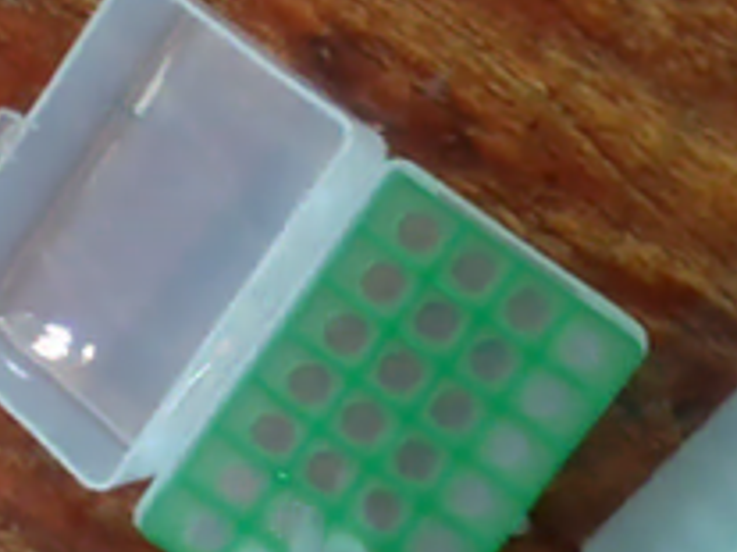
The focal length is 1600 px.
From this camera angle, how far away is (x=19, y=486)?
0.47 m

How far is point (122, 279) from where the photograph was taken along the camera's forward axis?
1.510 feet

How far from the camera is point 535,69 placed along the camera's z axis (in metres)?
0.45

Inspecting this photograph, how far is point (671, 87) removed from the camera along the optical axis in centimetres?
44.4

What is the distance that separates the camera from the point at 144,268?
46.0cm

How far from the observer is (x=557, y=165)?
447 millimetres
